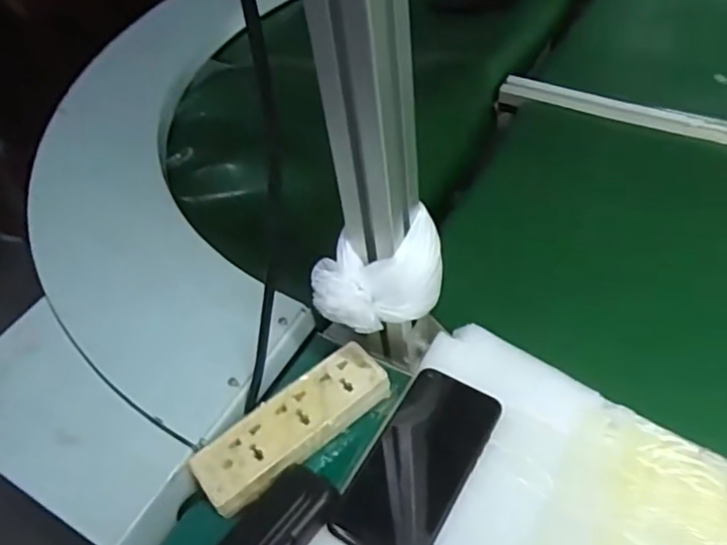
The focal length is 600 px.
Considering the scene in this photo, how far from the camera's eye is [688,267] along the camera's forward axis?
0.74 metres

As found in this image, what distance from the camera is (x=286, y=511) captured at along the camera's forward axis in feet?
1.46

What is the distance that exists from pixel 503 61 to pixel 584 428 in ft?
1.80

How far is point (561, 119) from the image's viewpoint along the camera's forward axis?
77.1 cm

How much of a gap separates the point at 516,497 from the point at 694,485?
132 millimetres

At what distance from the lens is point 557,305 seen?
781 mm

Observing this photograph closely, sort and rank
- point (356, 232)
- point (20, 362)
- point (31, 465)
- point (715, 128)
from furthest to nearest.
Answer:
point (715, 128) → point (20, 362) → point (31, 465) → point (356, 232)

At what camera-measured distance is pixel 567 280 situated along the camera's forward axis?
0.78 m

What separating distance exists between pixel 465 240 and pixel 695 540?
43.7 centimetres

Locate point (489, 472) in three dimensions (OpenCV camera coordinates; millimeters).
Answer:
(97, 153, 455)

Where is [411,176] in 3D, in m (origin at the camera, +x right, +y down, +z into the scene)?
(0.033, -0.065, 0.401)

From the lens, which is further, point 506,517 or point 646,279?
point 646,279

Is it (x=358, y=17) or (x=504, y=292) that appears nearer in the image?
(x=358, y=17)

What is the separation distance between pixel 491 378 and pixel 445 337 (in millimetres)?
54

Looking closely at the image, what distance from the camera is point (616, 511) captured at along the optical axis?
1.423ft

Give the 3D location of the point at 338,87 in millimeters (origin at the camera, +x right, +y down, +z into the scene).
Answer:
(-14, -104, 335)

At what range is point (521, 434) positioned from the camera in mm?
474

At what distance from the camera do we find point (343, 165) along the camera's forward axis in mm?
384

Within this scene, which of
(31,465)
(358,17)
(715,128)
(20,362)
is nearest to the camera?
(358,17)

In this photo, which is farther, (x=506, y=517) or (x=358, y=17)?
(x=506, y=517)

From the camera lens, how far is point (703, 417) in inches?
28.61

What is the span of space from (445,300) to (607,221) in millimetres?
233

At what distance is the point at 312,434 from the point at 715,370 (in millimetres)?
534
